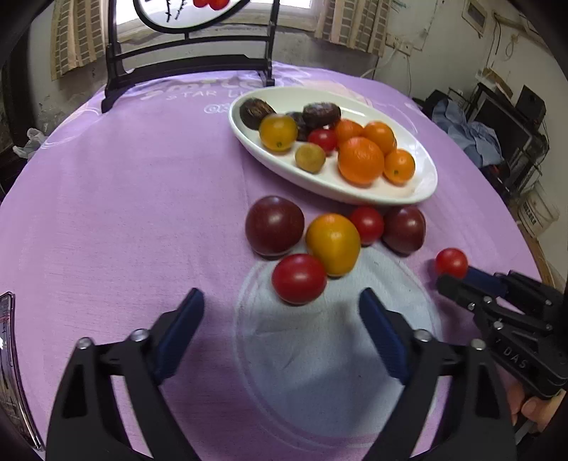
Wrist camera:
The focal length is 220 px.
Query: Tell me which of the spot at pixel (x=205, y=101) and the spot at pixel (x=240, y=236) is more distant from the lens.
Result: the spot at pixel (x=205, y=101)
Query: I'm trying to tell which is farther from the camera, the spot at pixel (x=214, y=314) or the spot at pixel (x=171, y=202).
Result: the spot at pixel (x=171, y=202)
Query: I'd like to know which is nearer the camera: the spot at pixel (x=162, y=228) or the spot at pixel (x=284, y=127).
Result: the spot at pixel (x=162, y=228)
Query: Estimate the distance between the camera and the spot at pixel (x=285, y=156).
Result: roughly 20.7 cm
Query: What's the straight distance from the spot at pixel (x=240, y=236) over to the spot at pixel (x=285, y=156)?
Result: roughly 9.9 cm
